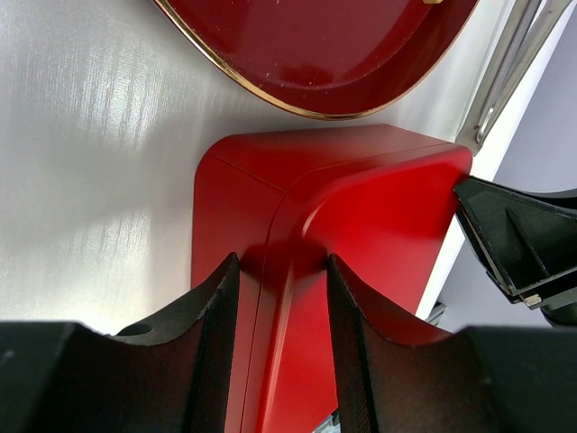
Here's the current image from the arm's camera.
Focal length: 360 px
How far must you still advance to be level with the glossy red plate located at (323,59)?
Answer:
Around 10 centimetres
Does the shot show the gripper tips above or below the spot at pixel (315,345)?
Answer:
Above
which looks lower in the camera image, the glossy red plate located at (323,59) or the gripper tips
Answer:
The gripper tips
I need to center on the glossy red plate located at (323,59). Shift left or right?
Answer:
Right
